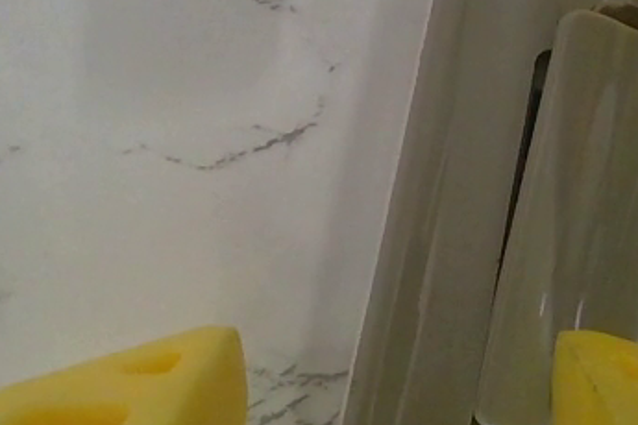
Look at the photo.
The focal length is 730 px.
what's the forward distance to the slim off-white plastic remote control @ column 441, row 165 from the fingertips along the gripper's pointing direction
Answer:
It's 0.018 metres.
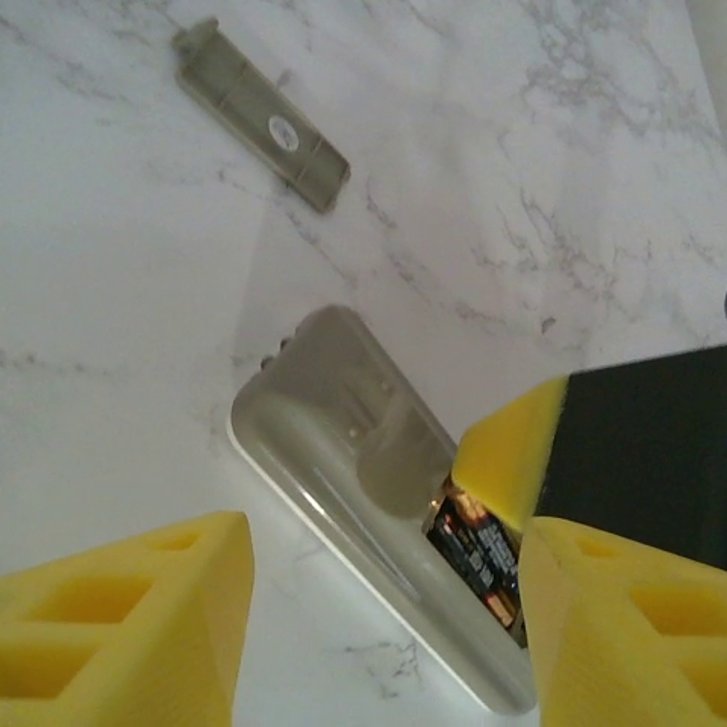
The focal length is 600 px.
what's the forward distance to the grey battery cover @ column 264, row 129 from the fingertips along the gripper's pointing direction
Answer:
It's 0.114 metres.
